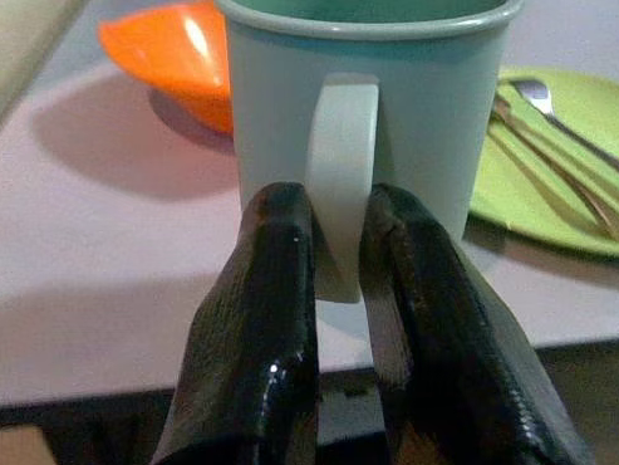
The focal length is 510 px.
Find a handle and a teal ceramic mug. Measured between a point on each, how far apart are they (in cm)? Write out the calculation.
Handle: pixel (339, 167), depth ≈ 9.2 cm
Teal ceramic mug: pixel (364, 64), depth ≈ 11.3 cm
Difference in the image plane ≈ 2.4 cm
Depth difference = 11.3 − 9.2 = 2.1 cm
Straight-line distance = √(difference in the image plane² + depth difference²) = √(2.4² + 2.1²) = 3.2 cm
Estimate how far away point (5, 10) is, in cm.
43.8
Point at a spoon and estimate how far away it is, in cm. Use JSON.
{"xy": [535, 92], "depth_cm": 34.4}
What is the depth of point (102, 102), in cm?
34.7
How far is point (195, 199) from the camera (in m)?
0.259
